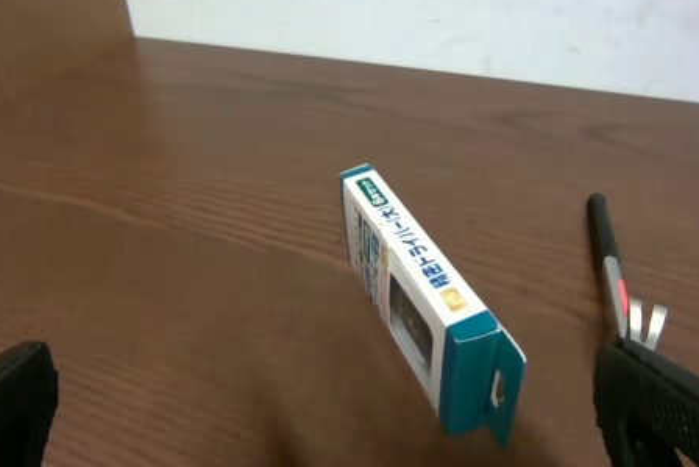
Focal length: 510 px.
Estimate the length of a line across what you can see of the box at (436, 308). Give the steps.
Physical size ≈ 15.8 cm
Endpoints: (355, 167), (508, 434)
Apparent size = √((508 - 355)² + (434 - 167)²) = 308 px
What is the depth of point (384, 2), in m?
0.590
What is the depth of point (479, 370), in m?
0.216
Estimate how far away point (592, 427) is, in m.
0.087
